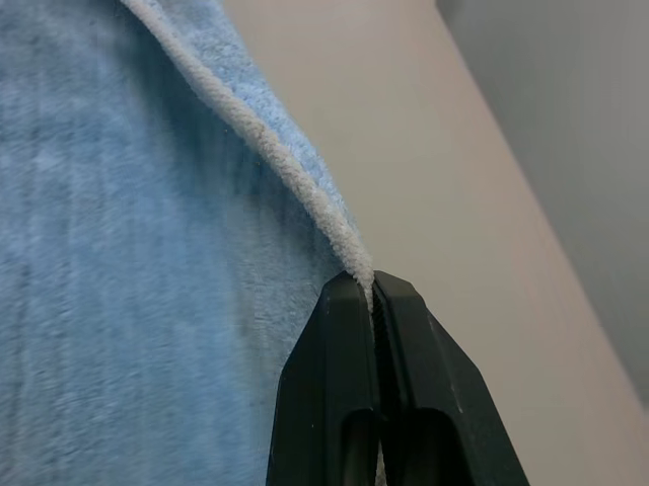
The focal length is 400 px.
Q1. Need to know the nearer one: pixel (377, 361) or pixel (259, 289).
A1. pixel (377, 361)

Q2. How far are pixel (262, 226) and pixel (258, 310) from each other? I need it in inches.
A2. 0.9

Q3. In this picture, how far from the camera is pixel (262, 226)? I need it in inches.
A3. 4.6

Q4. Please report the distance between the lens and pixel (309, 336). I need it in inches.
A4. 2.8

